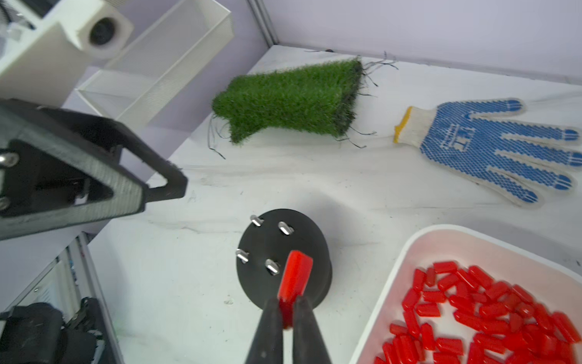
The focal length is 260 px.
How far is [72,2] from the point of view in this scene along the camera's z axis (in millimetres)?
139

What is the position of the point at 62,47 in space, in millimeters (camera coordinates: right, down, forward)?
(-140, -76, 149)

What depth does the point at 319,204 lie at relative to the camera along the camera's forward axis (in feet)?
1.415

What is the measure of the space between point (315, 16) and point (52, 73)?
0.611 meters

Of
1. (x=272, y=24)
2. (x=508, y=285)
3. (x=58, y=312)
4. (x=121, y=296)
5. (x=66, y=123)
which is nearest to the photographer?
(x=66, y=123)

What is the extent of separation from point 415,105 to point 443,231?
251 mm

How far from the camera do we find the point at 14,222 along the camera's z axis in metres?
0.125

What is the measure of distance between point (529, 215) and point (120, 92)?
2.430 ft

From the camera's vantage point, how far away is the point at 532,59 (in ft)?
1.330

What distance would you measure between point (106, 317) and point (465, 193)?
2.050 ft

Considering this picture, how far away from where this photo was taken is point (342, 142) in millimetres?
478

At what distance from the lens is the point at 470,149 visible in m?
0.379

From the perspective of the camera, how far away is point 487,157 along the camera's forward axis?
364mm

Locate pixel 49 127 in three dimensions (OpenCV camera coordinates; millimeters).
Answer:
(-124, -26, 128)

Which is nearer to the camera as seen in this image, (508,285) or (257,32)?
(508,285)

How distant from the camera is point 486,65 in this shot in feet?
1.498

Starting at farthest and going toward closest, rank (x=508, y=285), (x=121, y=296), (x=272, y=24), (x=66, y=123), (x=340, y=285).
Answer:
(x=272, y=24) → (x=121, y=296) → (x=340, y=285) → (x=508, y=285) → (x=66, y=123)

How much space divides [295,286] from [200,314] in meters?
0.384

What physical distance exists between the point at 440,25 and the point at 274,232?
0.456m

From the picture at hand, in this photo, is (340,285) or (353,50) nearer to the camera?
(340,285)

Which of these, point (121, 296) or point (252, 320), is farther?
point (121, 296)

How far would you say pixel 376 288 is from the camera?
34.1cm

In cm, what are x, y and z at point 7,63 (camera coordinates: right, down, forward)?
(-15.7, -6.1, 13.4)
